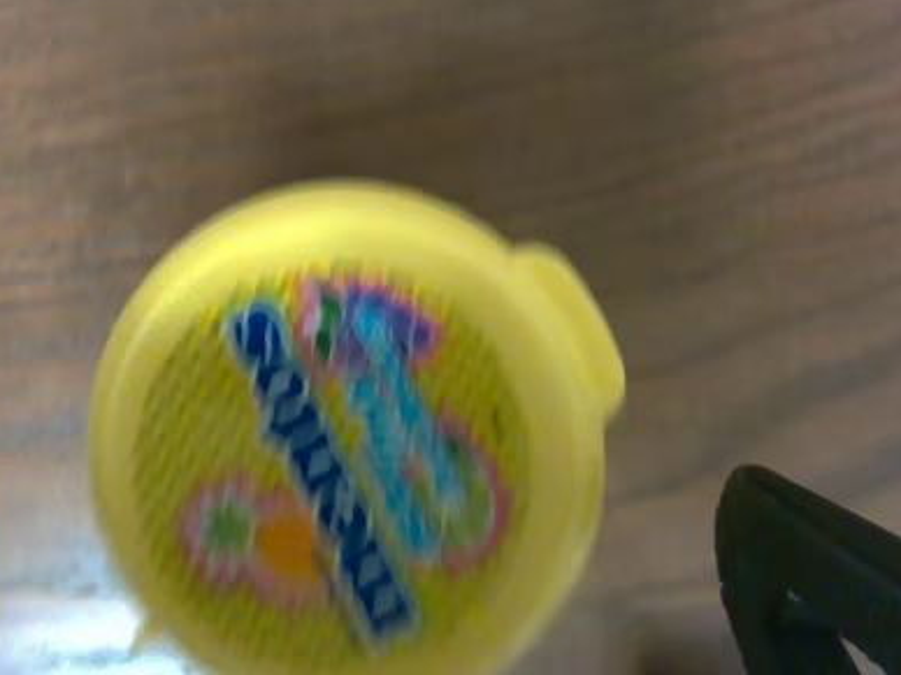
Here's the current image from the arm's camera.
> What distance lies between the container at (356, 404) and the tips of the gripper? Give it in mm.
29
